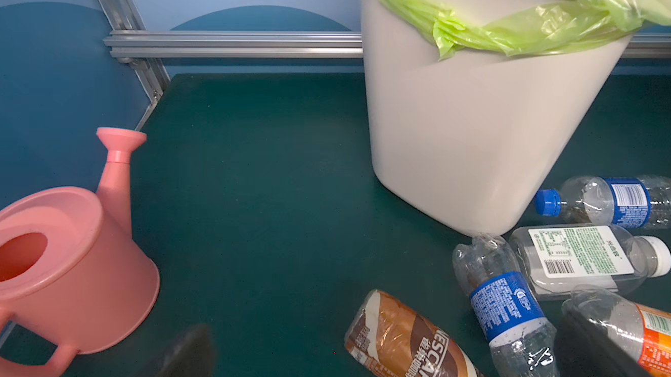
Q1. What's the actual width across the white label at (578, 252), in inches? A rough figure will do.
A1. ~2 in

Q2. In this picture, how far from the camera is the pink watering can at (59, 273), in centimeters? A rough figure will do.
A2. ~25 cm

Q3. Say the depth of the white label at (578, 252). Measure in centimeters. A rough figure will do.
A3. ~36 cm

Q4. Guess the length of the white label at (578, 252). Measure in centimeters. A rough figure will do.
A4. ~9 cm

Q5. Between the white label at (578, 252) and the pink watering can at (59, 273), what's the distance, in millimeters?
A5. ~456 mm

